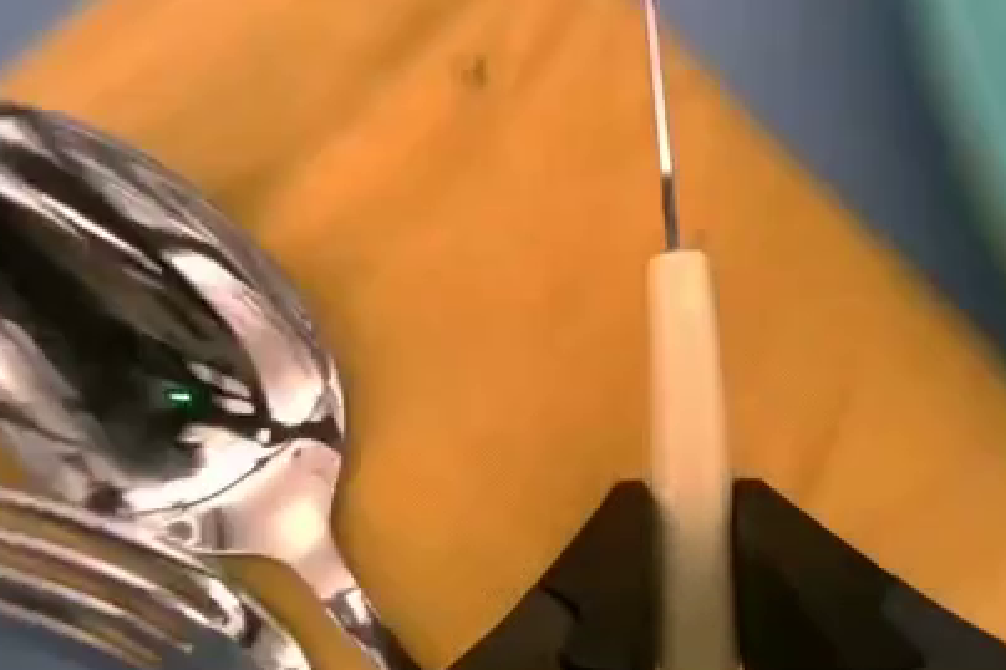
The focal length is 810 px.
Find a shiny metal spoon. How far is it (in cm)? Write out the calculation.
Position in the image: (110, 322)
Endpoints: (75, 502), (281, 275)
Apparent size = √((281 - 75)² + (502 - 275)²) = 307 px
Actual size ≈ 3.9 cm
Distance from the camera = focal length × actual size / apparent size = 810 × 3.9 / 307 = 10.3 cm
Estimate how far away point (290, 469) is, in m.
0.108
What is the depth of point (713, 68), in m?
0.125
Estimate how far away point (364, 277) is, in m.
0.115
